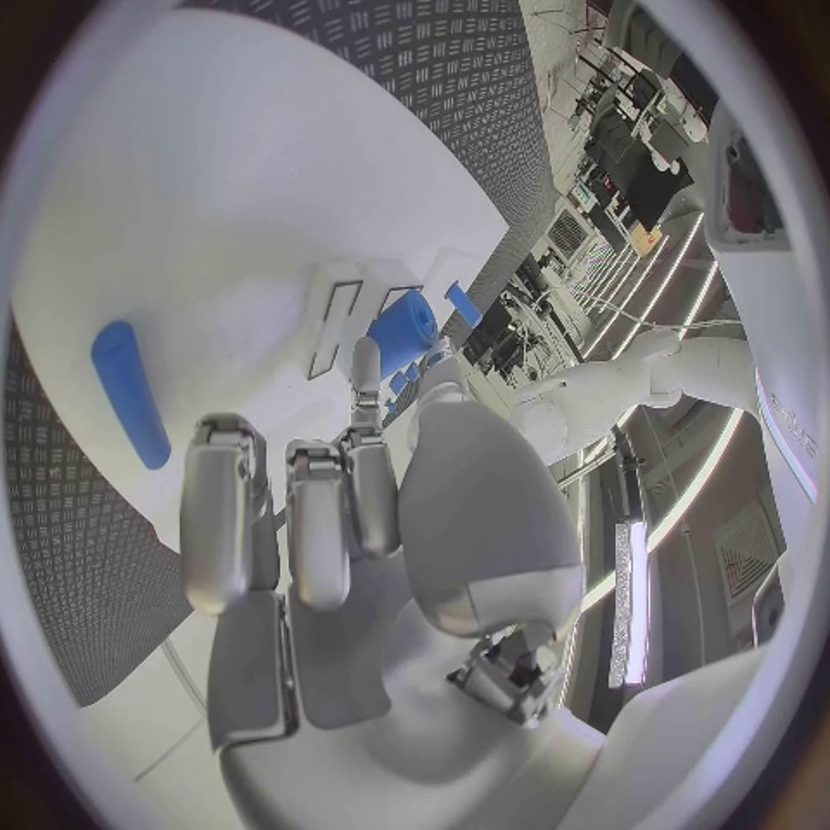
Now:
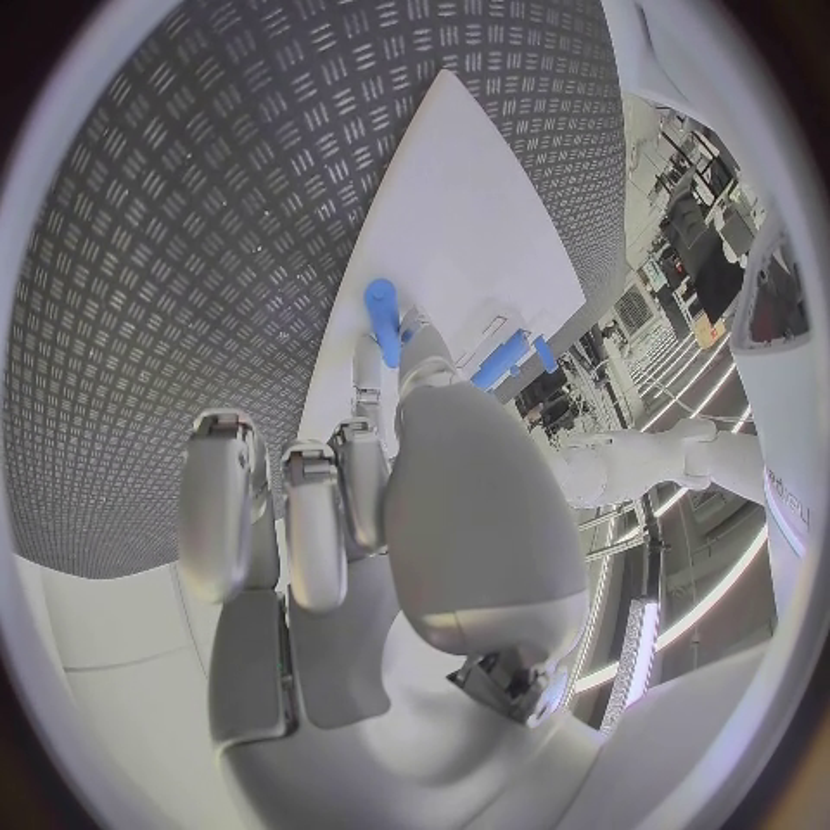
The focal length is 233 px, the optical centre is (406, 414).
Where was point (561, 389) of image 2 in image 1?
[507, 329]
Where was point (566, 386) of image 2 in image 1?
[511, 324]
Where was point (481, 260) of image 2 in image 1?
[248, 211]
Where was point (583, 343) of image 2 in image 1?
[520, 276]
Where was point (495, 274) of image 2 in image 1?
[303, 220]
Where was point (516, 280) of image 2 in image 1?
[362, 217]
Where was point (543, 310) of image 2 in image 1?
[446, 249]
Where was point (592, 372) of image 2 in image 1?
[533, 305]
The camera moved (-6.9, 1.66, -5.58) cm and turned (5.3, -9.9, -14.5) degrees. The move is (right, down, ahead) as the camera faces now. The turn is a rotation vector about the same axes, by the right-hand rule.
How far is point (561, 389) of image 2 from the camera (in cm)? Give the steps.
In image 1: (507, 329)
Lens distortion: too large to triangulate
Depth ~ 160.5 cm
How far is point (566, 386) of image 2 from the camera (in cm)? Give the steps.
In image 1: (511, 324)
Lens distortion: too large to triangulate
Depth ~ 158.9 cm
